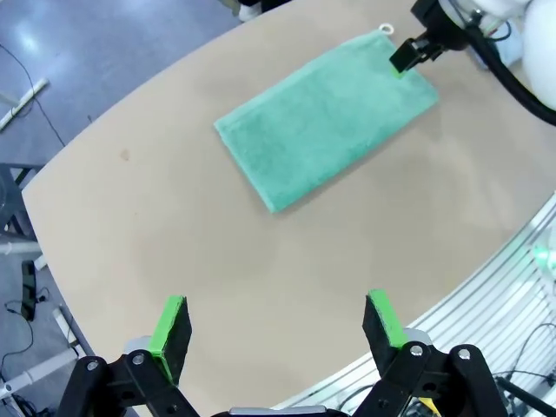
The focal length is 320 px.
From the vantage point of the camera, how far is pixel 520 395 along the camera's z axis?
436 mm

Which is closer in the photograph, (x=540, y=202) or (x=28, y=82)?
(x=540, y=202)

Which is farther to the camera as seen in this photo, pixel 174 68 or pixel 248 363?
pixel 174 68

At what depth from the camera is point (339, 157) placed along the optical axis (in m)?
0.485

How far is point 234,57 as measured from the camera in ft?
1.649

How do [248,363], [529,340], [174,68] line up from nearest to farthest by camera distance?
[248,363], [174,68], [529,340]

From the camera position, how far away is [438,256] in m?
0.473

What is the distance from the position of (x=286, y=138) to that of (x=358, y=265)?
22.9cm

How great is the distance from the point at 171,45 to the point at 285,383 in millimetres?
1618

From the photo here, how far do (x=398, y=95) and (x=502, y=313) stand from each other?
0.564m

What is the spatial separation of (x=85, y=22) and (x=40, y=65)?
0.406 metres

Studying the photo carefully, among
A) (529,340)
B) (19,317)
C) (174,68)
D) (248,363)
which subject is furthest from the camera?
(19,317)

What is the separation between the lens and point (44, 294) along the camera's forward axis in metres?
1.386

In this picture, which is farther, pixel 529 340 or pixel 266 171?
pixel 529 340

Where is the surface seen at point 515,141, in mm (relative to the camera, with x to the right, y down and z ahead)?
(468, -143, 480)

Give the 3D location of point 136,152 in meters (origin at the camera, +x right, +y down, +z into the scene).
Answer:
(-0.239, -0.106, 0.497)

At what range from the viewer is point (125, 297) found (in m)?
0.482

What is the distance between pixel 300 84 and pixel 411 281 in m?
0.370

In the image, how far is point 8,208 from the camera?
3.362 feet

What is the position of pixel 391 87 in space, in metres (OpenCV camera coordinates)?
(0.198, -0.219, 0.489)

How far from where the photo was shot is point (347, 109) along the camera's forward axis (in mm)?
489

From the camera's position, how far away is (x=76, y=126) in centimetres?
142.7

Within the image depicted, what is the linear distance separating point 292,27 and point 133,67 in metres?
1.299
